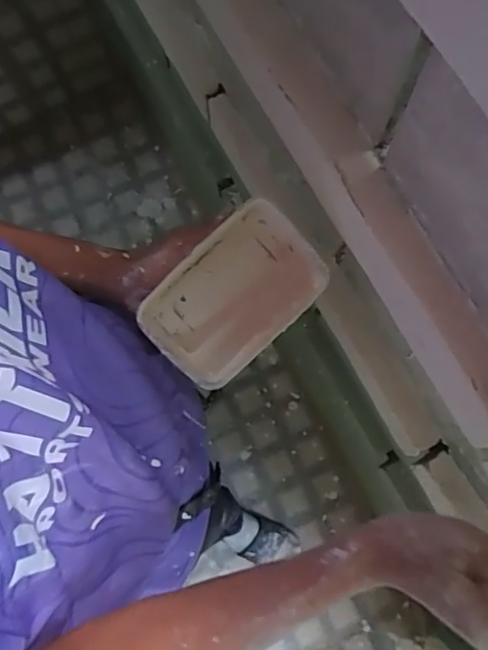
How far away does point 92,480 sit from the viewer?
425mm

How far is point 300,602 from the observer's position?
15.06 inches

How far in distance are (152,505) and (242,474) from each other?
105.4 centimetres

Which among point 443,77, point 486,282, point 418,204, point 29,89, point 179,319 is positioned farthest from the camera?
point 29,89

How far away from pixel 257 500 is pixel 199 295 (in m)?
1.037

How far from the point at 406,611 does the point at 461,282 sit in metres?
1.252

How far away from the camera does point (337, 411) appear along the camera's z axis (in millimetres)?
1510

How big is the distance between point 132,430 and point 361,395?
0.601 meters

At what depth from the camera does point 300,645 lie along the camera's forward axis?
1.397 metres

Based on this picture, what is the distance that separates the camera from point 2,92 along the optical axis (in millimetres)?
1520

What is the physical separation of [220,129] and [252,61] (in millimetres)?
270

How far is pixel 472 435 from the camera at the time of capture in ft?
1.653

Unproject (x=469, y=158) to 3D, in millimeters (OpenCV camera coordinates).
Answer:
(159, -118, 383)

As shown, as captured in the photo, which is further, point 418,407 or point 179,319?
point 418,407

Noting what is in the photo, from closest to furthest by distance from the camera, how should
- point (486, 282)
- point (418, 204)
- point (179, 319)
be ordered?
point (486, 282), point (418, 204), point (179, 319)

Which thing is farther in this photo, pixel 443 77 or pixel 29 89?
pixel 29 89

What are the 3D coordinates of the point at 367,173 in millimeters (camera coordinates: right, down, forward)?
(115, -141, 509)

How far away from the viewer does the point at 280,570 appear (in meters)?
0.397

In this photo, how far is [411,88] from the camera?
1.401 ft

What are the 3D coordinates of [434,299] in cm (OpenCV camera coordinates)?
(17.2, -2.3, 49.1)

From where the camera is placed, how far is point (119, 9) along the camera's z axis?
119.2 cm

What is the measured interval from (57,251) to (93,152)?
4.101 feet

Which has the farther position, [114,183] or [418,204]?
[114,183]
